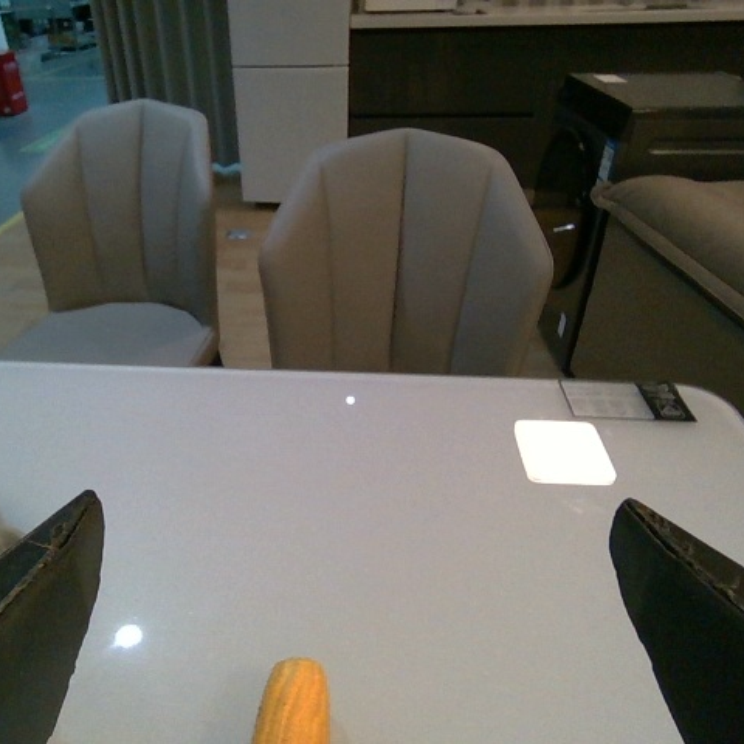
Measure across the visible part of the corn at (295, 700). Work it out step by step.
Physical span ≈ 4.2 cm
Endpoints: (261, 700), (329, 700)
Apparent span = 329 - 261 = 68 px
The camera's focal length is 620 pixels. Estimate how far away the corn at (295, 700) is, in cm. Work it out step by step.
Distance = focal length · physical span / apparent span = 620 · 4.2 / 68 = 38.3 cm
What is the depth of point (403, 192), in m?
1.07
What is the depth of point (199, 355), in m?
1.41
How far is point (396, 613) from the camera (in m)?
0.49
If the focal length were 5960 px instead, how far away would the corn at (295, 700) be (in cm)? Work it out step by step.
Distance = focal length · physical span / apparent span = 5960 · 4.2 / 68 = 368.1 cm
